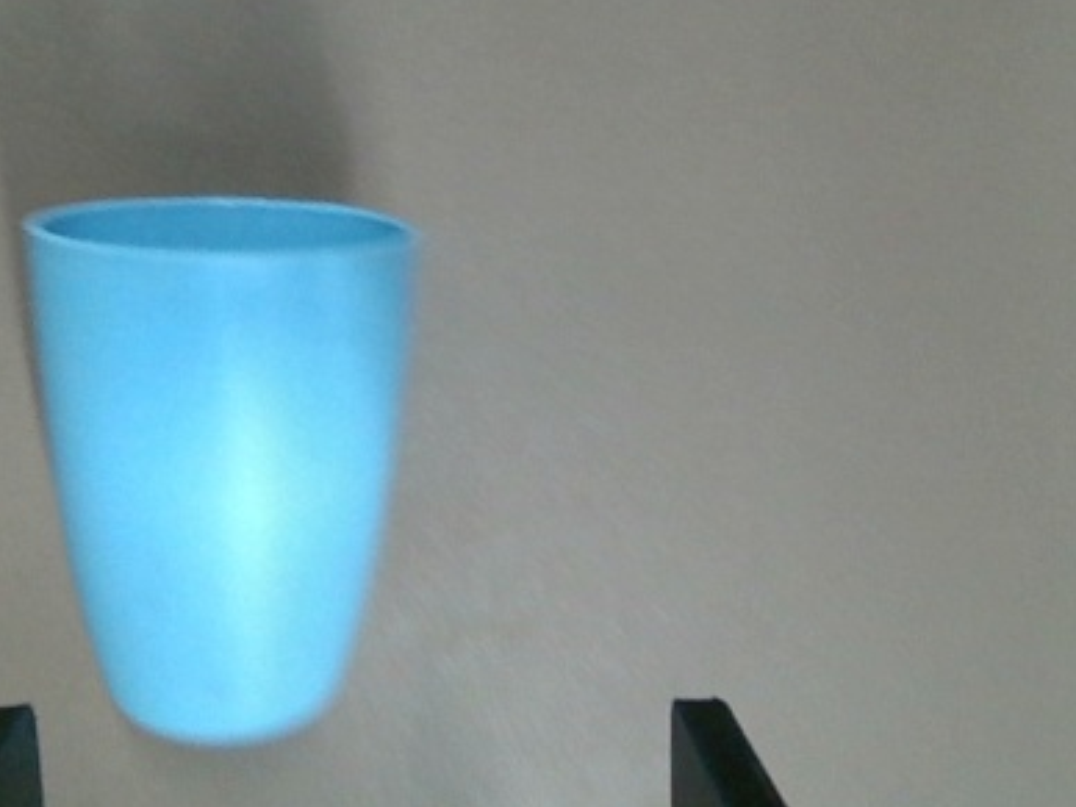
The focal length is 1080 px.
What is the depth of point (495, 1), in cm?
25.2
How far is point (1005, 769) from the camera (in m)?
0.309
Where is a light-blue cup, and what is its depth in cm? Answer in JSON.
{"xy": [220, 339], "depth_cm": 19.8}
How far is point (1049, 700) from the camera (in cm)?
30.7
